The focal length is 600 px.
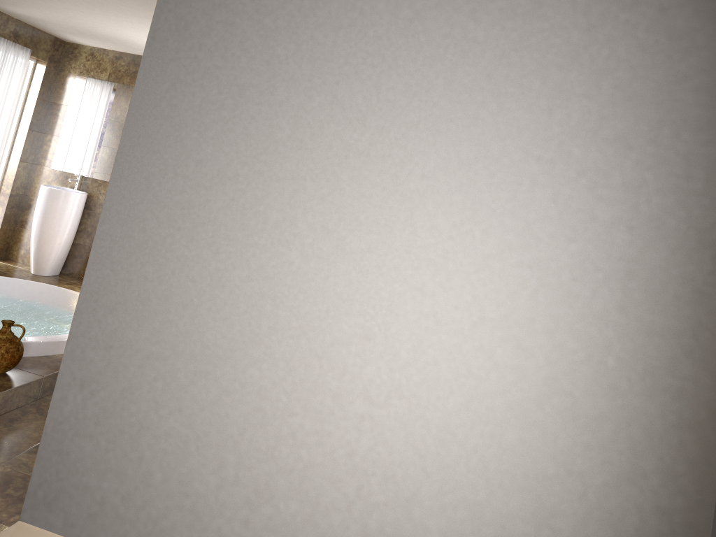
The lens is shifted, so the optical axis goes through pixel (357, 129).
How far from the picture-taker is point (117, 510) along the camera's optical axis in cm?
221

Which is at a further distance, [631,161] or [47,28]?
[47,28]

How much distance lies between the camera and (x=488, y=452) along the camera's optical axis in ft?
6.70

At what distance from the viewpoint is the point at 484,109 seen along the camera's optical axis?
222 centimetres

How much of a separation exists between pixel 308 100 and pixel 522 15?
868 mm

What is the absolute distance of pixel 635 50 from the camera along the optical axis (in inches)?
85.2

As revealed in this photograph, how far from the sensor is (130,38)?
19.2 ft

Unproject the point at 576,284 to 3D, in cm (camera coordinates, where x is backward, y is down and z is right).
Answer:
(-208, 53, 75)

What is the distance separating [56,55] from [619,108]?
252 inches

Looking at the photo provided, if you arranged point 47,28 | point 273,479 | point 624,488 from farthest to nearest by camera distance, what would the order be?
point 47,28
point 273,479
point 624,488

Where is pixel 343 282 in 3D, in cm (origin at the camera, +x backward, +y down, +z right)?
(-221, 56, -5)

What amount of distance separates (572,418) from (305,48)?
5.31 ft

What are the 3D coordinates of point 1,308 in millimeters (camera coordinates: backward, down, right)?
(-4547, 1343, -2686)

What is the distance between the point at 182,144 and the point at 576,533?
6.33ft

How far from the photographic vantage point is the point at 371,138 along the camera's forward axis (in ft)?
7.45

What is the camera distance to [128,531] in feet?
7.21

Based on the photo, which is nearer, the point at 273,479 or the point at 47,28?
the point at 273,479

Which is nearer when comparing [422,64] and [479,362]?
[479,362]

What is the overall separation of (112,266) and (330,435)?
1.04 m

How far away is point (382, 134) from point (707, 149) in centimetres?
113

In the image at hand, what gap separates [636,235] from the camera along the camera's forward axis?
81.5 inches

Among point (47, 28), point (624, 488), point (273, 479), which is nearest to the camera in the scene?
point (624, 488)

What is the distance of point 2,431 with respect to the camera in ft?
9.51
